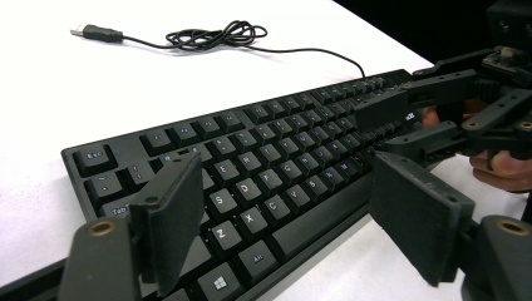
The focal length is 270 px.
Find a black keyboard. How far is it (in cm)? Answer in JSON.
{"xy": [285, 149], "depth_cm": 20.7}
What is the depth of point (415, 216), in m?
0.076
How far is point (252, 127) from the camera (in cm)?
21.9
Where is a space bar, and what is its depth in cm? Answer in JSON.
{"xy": [300, 233], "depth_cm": 16.6}
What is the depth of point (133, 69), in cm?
25.6
